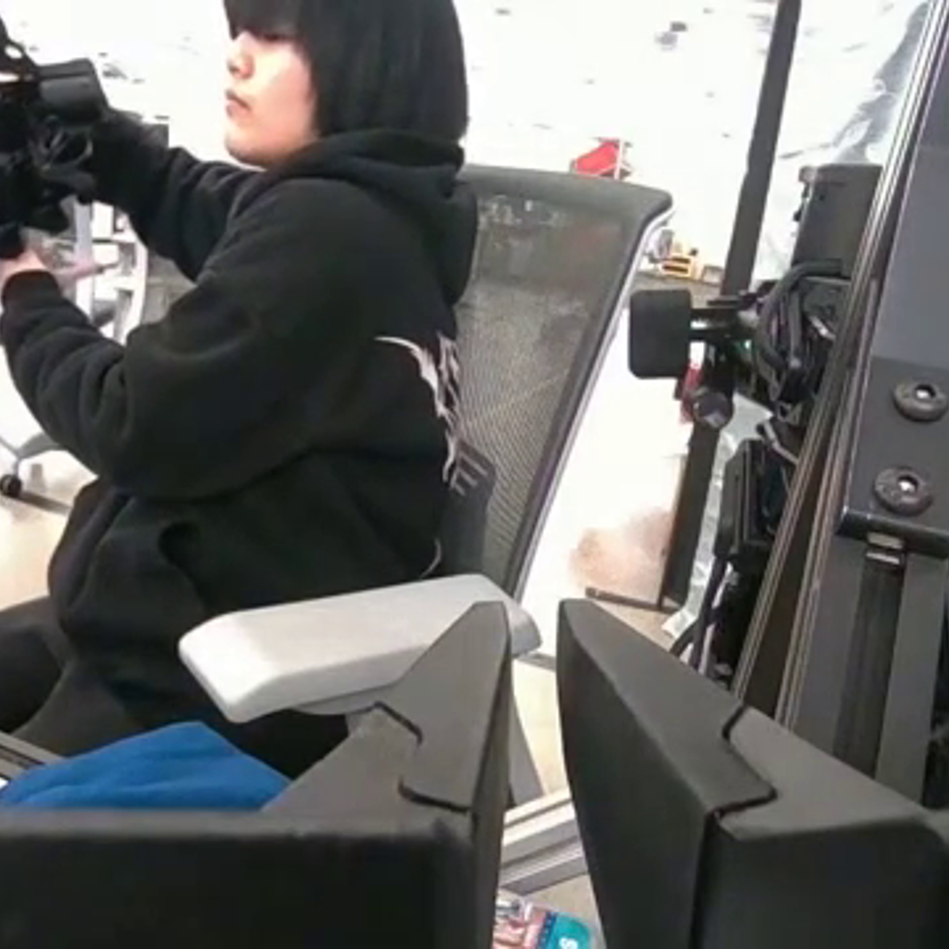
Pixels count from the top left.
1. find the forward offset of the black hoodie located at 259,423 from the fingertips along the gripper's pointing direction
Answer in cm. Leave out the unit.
39.0
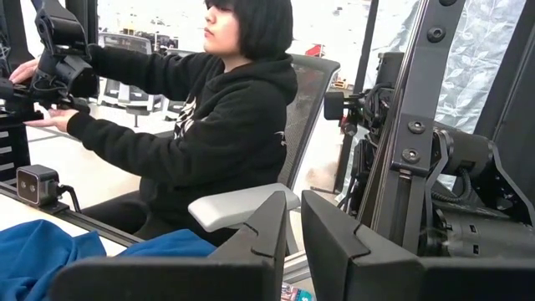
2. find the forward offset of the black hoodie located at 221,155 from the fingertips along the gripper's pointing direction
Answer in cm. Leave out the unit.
36.2
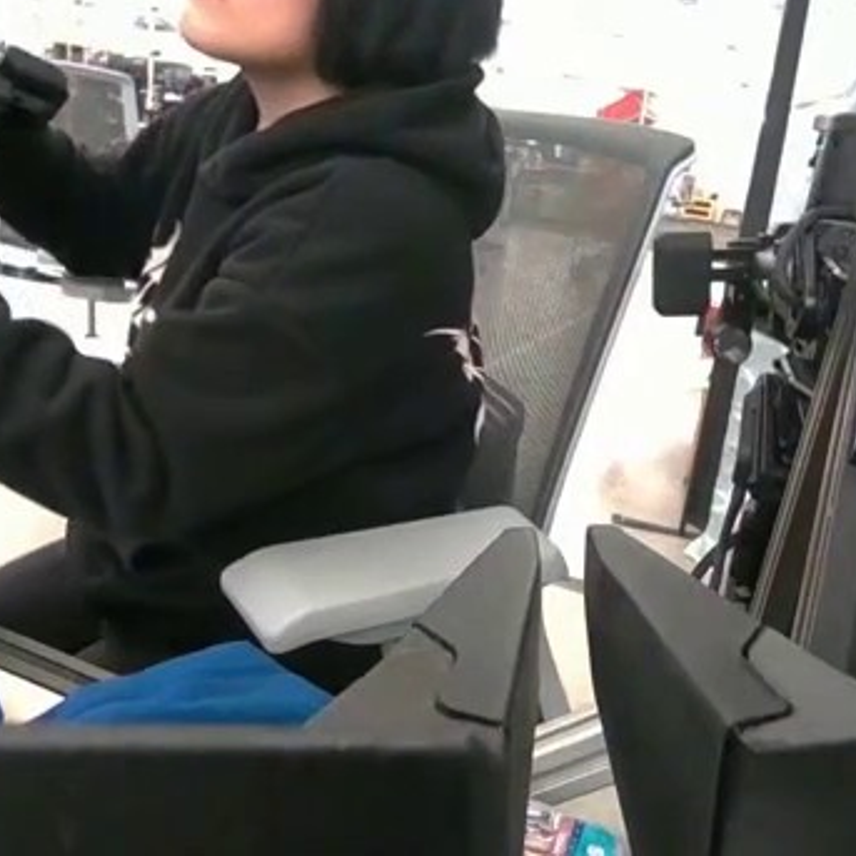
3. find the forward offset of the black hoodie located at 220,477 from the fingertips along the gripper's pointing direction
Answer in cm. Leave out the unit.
27.9
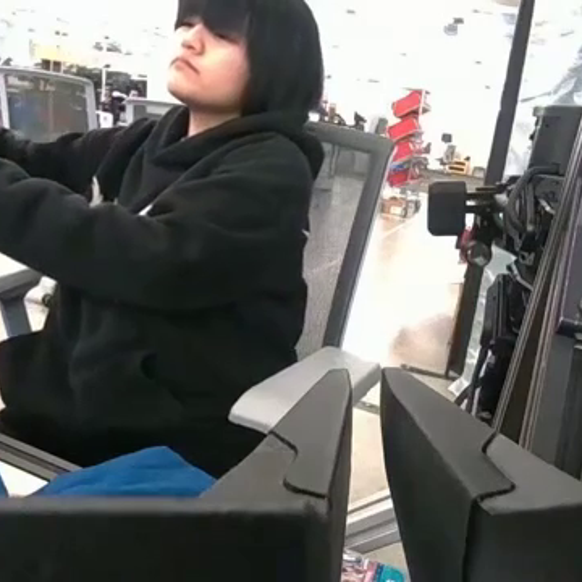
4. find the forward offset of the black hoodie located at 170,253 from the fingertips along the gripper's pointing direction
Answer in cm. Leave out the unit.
34.1
